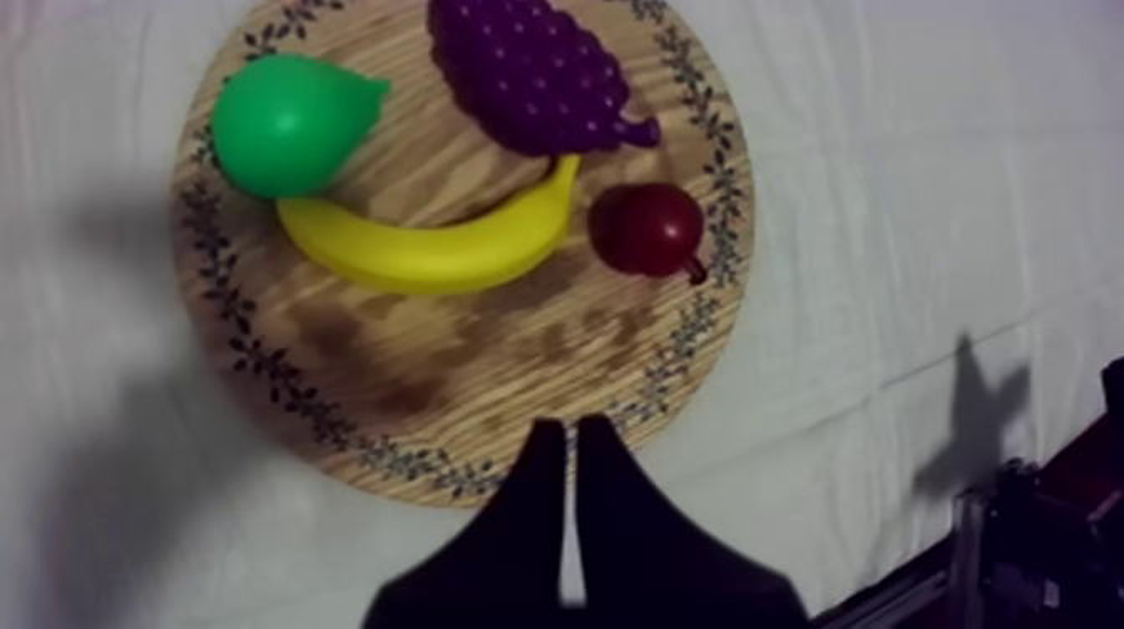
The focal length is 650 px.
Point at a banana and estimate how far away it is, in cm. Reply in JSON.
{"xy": [447, 261], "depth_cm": 30.2}
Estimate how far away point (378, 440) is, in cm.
32.7
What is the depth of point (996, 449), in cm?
49.0
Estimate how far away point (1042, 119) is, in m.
0.500
